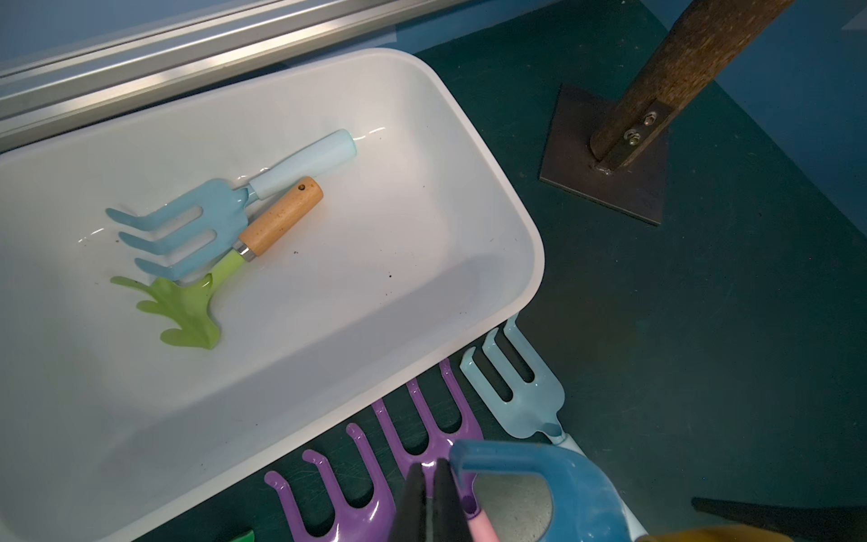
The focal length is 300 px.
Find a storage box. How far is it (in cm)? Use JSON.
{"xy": [529, 244], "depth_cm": 22.6}
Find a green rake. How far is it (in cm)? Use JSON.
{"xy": [188, 310], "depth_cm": 24.3}
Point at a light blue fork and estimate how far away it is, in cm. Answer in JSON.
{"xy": [188, 230], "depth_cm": 25.6}
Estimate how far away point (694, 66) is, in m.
0.244
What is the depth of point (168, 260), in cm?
25.1
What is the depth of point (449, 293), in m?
0.277
